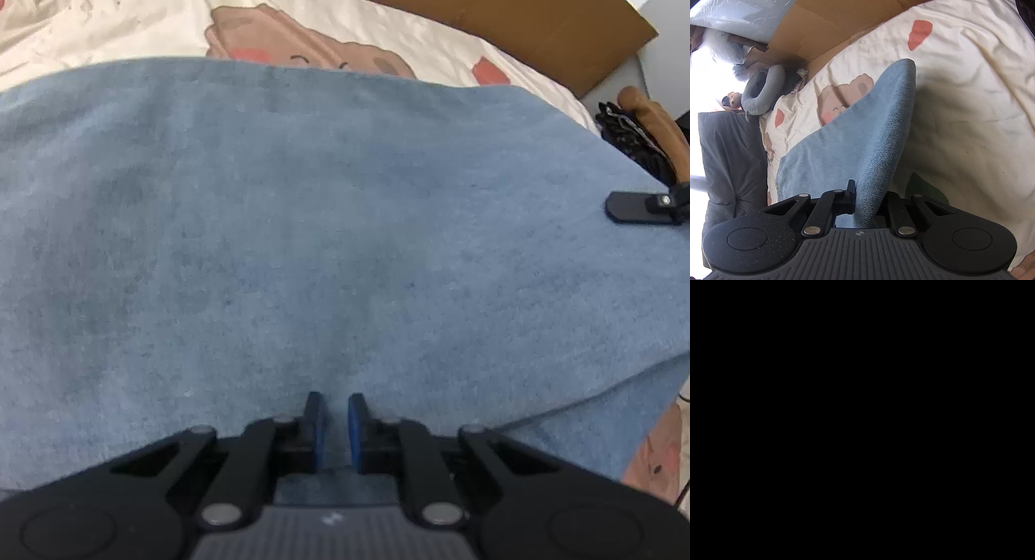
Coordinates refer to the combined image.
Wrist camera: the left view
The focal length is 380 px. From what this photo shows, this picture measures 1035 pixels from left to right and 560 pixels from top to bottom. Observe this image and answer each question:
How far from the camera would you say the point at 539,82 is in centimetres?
40.3

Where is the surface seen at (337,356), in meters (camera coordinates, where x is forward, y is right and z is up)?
(0.152, -0.003, -0.031)

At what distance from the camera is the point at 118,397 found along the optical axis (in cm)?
11.4

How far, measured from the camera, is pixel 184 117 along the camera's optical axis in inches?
6.87

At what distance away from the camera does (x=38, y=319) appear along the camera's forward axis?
0.356ft

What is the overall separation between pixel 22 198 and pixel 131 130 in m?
0.065

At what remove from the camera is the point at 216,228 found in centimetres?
16.1

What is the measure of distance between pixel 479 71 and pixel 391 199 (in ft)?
0.926

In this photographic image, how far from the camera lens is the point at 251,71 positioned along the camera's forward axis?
0.203 m

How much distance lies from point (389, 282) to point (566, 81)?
51.9 centimetres

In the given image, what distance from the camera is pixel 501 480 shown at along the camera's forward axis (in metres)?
0.066

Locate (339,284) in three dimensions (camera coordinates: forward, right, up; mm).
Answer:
(169, -2, -2)

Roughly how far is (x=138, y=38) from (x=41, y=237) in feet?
0.722

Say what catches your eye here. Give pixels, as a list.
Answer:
- bed (81, 23)

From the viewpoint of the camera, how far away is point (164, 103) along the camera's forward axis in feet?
0.559

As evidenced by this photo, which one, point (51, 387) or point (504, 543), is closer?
point (504, 543)

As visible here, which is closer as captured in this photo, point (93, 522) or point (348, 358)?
point (93, 522)
